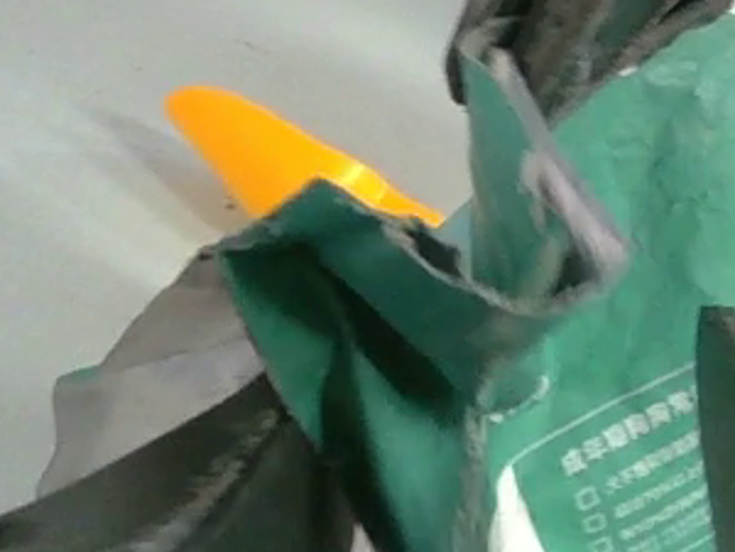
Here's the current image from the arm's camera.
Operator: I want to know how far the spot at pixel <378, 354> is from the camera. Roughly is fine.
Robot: About 12 centimeters from the camera.
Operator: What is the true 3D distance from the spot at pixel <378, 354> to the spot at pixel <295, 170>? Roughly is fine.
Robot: About 41 centimeters.
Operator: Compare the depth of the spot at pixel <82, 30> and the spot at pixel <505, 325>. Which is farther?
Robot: The spot at pixel <82, 30> is the more distant one.
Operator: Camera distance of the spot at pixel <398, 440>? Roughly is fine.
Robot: It's roughly 12 centimeters from the lens.
